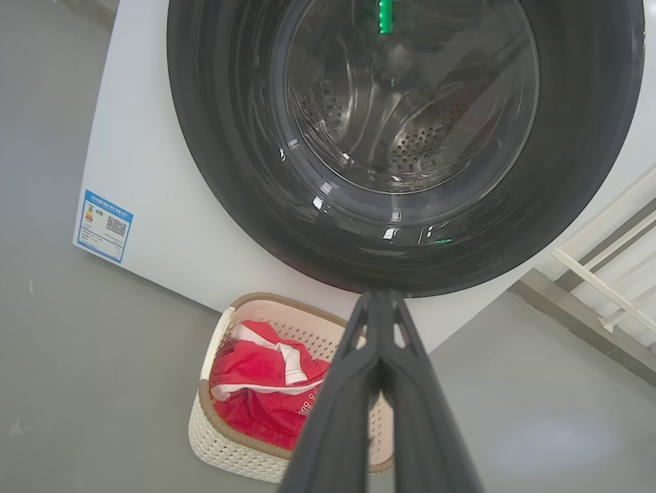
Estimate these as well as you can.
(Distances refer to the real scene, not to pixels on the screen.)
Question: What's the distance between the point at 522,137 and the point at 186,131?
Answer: 15.6 inches

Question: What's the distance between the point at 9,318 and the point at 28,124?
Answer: 19.0 inches

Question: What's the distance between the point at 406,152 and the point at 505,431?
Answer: 31.3 inches

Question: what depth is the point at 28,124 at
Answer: 32.1 inches

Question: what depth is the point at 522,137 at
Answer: 15.6 inches

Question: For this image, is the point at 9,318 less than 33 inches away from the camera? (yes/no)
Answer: Yes

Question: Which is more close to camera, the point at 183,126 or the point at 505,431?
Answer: The point at 183,126

